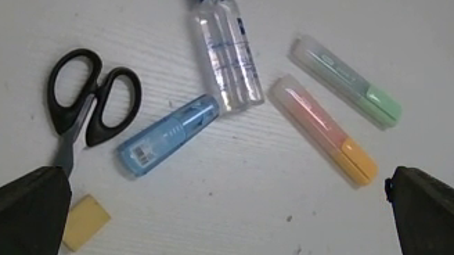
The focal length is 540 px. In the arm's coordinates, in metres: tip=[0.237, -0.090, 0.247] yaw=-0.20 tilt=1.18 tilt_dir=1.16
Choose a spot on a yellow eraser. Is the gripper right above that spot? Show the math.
Yellow eraser: at (86, 225)
Going straight down, the gripper lands at: (81, 221)
Error right in the picture ≈ 0.003 m
Error up in the picture ≈ -0.003 m
Picture right, in the arm's axes = (cos(yaw), sin(yaw)) = (cos(-0.20), sin(-0.20)) = (0.980, -0.199)
Picture up, in the arm's axes = (-sin(yaw), cos(yaw)) = (0.199, 0.980)
Move = error right × picture right + error up × picture up = 0.003 × (0.980, -0.199) + (-0.003) × (0.199, 0.980) = (0.002, -0.004) m
New position = tip + move = (0.237, -0.090) + (0.002, -0.004) = (0.239, -0.094) m
Length of the move = √(0.002² + (-0.004)²) = 0.004 m
Lined up (within 0.02 m)? 0.004 < 0.02, so yes
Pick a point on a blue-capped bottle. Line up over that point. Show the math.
Blue-capped bottle: at (226, 42)
Going straight down, the gripper lands at: (81, 221)
Error right in the picture ≈ 0.095 m
Error up in the picture ≈ 0.132 m
Picture right, in the arm's axes = (cos(yaw), sin(yaw)) = (cos(-0.20), sin(-0.20)) = (0.980, -0.199)
Picture up, in the arm's axes = (-sin(yaw), cos(yaw)) = (0.199, 0.980)
Move = error right × picture right + error up × picture up = 0.095 × (0.980, -0.199) + 0.132 × (0.199, 0.980) = (0.119, 0.110) m
New position = tip + move = (0.237, -0.090) + (0.119, 0.110) = (0.356, 0.020) m
Length of the move = √(0.119² + 0.110²) = 0.162 m
Already lined up (within 0.02 m)? 0.162 ≥ 0.02, so no
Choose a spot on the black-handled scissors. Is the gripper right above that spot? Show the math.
Black-handled scissors: at (89, 100)
Going straight down, the gripper lands at: (81, 221)
Error right in the picture ≈ 0.001 m
Error up in the picture ≈ 0.082 m
Picture right, in the arm's axes = (cos(yaw), sin(yaw)) = (cos(-0.20), sin(-0.20)) = (0.980, -0.199)
Picture up, in the arm's axes = (-sin(yaw), cos(yaw)) = (0.199, 0.980)
Move = error right × picture right + error up × picture up = 0.001 × (0.980, -0.199) + 0.082 × (0.199, 0.980) = (0.017, 0.080) m
New position = tip + move = (0.237, -0.090) + (0.017, 0.080) = (0.254, -0.010) m
Length of the move = √(0.017² + 0.080²) = 0.082 m
Lined up (within 0.02 m)? 0.082 ≥ 0.02, so no
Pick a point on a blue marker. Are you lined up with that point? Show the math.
Blue marker: at (166, 136)
Going straight down, the gripper lands at: (81, 221)
Error right in the picture ≈ 0.054 m
Error up in the picture ≈ 0.059 m
Picture right, in the arm's axes = (cos(yaw), sin(yaw)) = (cos(-0.20), sin(-0.20)) = (0.980, -0.199)
Picture up, in the arm's axes = (-sin(yaw), cos(yaw)) = (0.199, 0.980)
Move = error right × picture right + error up × picture up = 0.054 × (0.980, -0.199) + 0.059 × (0.199, 0.980) = (0.065, 0.047) m
New position = tip + move = (0.237, -0.090) + (0.065, 0.047) = (0.302, -0.043) m
Length of the move = √(0.065² + 0.047²) = 0.080 m
Lined up (within 0.02 m)? 0.080 ≥ 0.02, so no
